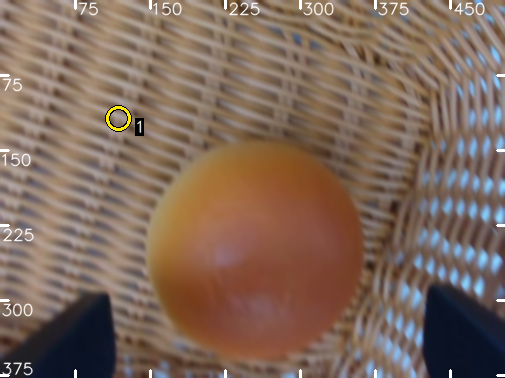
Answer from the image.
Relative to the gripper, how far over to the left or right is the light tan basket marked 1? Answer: left: 50 mm
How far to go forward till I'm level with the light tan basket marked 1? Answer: approx. 61 mm
